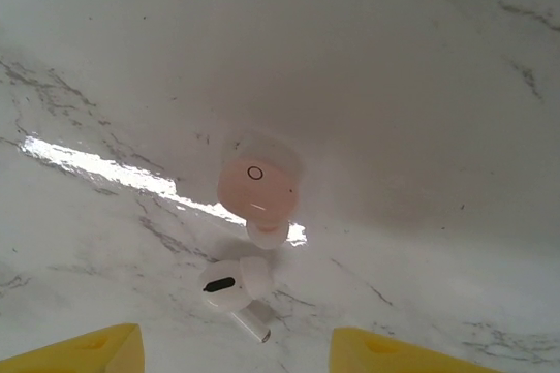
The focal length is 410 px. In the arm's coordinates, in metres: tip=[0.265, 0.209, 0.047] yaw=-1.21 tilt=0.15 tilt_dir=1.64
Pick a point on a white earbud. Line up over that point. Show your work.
White earbud: pixel (235, 287)
Where the gripper would land: (253, 269)
Error right in the image ~ -0.005 m
Error up in the image ~ -0.004 m
Image right, in the arm's axes = (cos(yaw), sin(yaw)) = (cos(-1.21), sin(-1.21)) = (0.353, -0.936)
Image up, in the arm's axes = (-sin(yaw), cos(yaw)) = (0.936, 0.353)
Move = error right * image right + error up * image up = -0.005 * (0.353, -0.936) + (-0.004) * (0.936, 0.353) = (-0.006, 0.003) m
Target = tip + move = (0.265, 0.209) + (-0.006, 0.003) = (0.259, 0.212) m
Distance to move = sqrt((-0.006)**2 + 0.003**2) = 0.007 m
Lined up before the move (within 0.02 m)? 0.007 < 0.02, so yes
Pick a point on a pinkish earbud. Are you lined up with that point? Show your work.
Pinkish earbud: pixel (258, 185)
Where the gripper would land: (253, 269)
Error right in the image ~ 0.001 m
Error up in the image ~ 0.029 m
Image right, in the arm's axes = (cos(yaw), sin(yaw)) = (cos(-1.21), sin(-1.21)) = (0.353, -0.936)
Image up, in the arm's axes = (-sin(yaw), cos(yaw)) = (0.936, 0.353)
Move = error right * image right + error up * image up = 0.001 * (0.353, -0.936) + 0.029 * (0.936, 0.353) = (0.027, 0.009) m
Target = tip + move = (0.265, 0.209) + (0.027, 0.009) = (0.292, 0.218) m
Distance to move = sqrt(0.027**2 + 0.009**2) = 0.028 m
Lined up (within 0.02 m)? 0.028 >= 0.02, so no
